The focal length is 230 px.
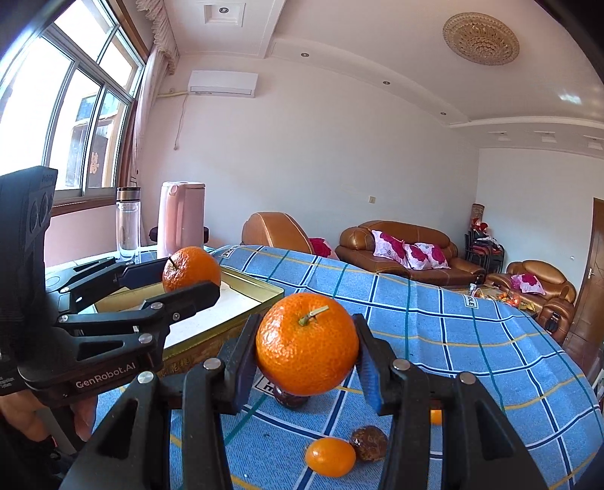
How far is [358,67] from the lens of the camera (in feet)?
6.882

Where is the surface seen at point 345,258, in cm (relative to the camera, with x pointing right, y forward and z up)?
(45.8, 257.6, 1.4)

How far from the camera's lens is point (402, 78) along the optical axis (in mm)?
2139

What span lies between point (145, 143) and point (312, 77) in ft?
7.100

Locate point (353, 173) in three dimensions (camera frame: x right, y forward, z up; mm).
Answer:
(622, 2772, 1094)

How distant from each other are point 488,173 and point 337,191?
127.61 inches

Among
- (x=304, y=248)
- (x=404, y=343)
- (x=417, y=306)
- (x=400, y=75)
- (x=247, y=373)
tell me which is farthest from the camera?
(x=400, y=75)

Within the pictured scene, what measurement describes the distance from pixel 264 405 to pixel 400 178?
3368 mm

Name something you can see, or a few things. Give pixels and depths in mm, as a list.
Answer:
- dark wrinkled fruit (369, 443): 144 mm
- small kumquat (330, 456): 129 mm

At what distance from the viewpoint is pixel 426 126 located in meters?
2.865

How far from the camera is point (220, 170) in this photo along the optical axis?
2.323m

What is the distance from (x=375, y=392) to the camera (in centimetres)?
6.5

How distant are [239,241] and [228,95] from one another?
5.758 ft

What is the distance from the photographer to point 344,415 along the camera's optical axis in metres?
0.201

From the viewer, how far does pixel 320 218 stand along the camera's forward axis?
2.807 m

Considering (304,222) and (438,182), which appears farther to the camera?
(438,182)

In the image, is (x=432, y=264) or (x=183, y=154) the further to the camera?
(x=432, y=264)

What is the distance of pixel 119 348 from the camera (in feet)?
0.229
